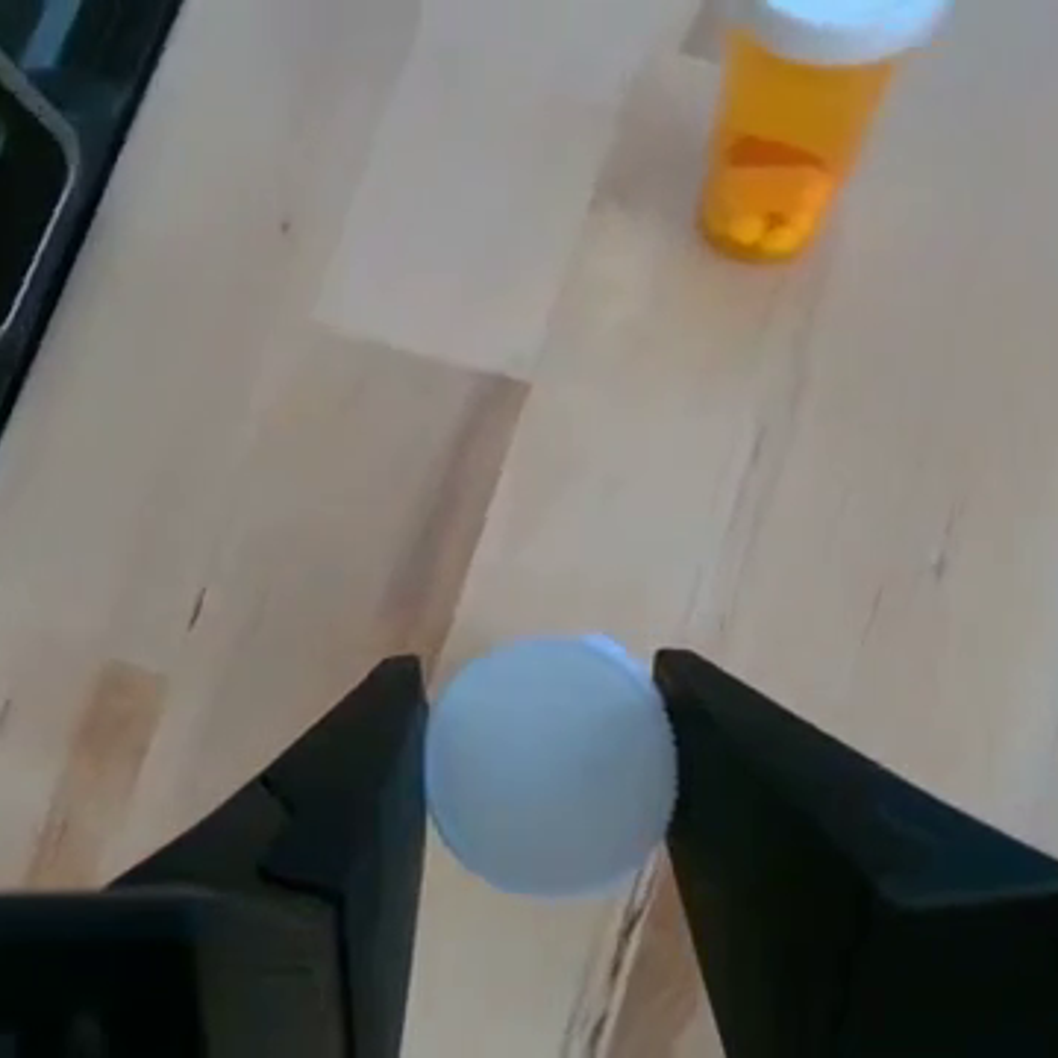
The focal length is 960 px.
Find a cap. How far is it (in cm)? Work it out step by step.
Position in the image: (551, 733)
Opposite edges: (549, 639), (549, 894)
Apparent size = 894 - 639 = 255 px
Real size: about 2.5 cm
Distance from the camera = focal length * real size / apparent size = 960 * 2.5 / 255 = 9.4 cm
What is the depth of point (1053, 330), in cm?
15.3
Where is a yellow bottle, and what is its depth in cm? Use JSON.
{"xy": [812, 48], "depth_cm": 11.0}
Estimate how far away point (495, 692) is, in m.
0.10
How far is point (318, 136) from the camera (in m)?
0.18
